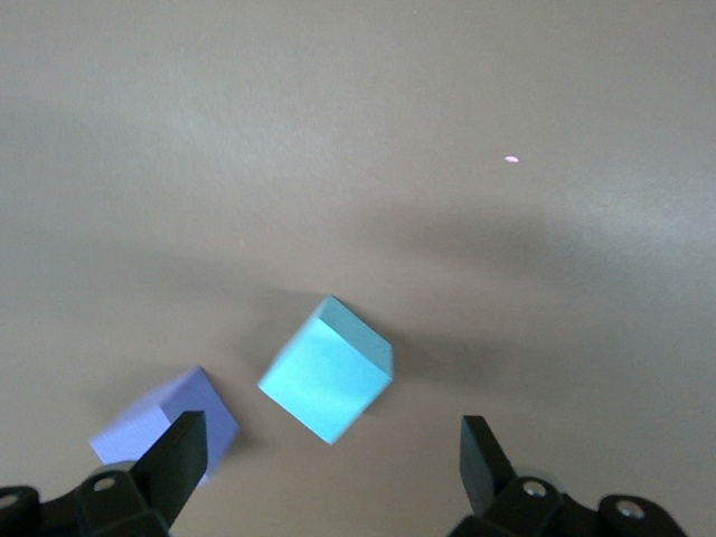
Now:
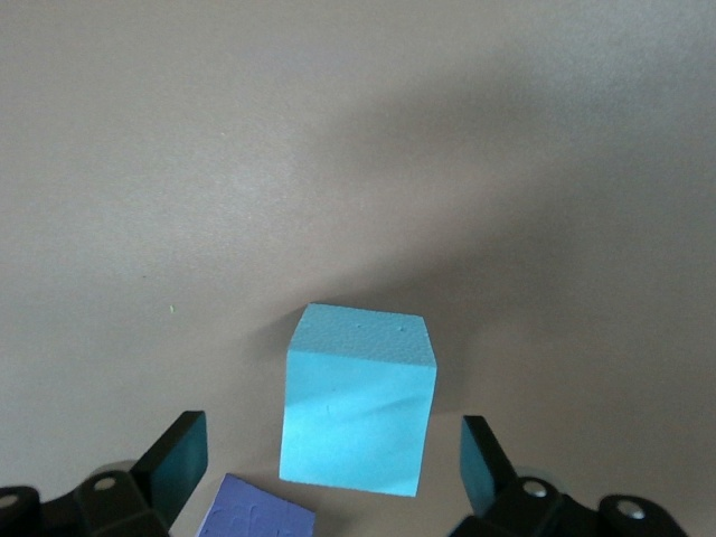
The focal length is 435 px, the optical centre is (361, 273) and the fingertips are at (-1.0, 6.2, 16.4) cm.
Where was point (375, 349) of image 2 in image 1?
[361, 347]
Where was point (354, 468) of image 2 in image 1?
[306, 407]
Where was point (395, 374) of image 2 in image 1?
[366, 367]
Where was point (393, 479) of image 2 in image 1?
[325, 427]
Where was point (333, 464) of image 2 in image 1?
[296, 397]
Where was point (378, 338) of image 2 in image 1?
[363, 341]
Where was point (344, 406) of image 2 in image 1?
[323, 367]
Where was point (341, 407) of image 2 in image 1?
[321, 367]
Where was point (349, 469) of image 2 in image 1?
[303, 406]
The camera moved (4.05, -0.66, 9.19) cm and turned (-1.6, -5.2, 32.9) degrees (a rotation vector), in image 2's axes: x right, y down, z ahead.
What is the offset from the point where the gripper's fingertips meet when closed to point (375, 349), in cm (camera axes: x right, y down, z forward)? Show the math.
Same point in image 1: (361, 347)
Lens distortion: small
Corrected for the turn = (361, 347) rotated by (1.6, 5.2, -32.9) degrees = (435, 313)
Parallax in x = 435 - 375 = 60 px
Pixels from centre = 435 - 361 = 74 px
Depth = (focal length * move right - pixels from centre * move ahead) / parallax = (435 * 4.05 - 74 * 9.19) / 60 = (1761.75 - 680.06) / 60 = 1081.69 / 60 = 18.0 cm
Right of the camera = (x - centre x) * depth / focal length = (375 - 361) * 18.0 / 435 = 0.6 cm
Down from the camera = (y - centre y) * depth / focal length = (349 - 273) * 18.0 / 435 = 3.1 cm
From the fingertips = (right, down, depth) - fingertips = (0.6, 3.1, 18.0) - (-1.0, 6.2, 16.4) = (1.6, -3.1, 1.6) cm
Would closing now pinch that exact spot? no
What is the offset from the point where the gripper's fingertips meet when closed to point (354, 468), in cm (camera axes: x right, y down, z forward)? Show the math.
Same point in image 1: (306, 407)
Lens distortion: small
Corrected for the turn = (306, 407) rotated by (1.6, 5.2, -32.9) degrees = (421, 392)
Parallax in y = 392 - 468 = -76 px
Pixels from centre = 392 - 273 = 119 px
Depth = (focal length * move down - pixels from centre * move ahead) / parallax = (435 * (-0.66) - 119 * 9.19) / (-76) = (-287.1 - 1093.61) / (-76) = -1380.71 / (-76) = 18.2 cm
Right of the camera = (x - centre x) * depth / focal length = (354 - 361) * 18.2 / 435 = -0.3 cm
Down from the camera = (y - centre y) * depth / focal length = (468 - 273) * 18.2 / 435 = 8.2 cm
From the fingertips = (right, down, depth) - fingertips = (-0.3, 8.2, 18.2) - (-1.0, 6.2, 16.4) = (0.7, 2.0, 1.8) cm
Would closing now pinch that exact spot? no
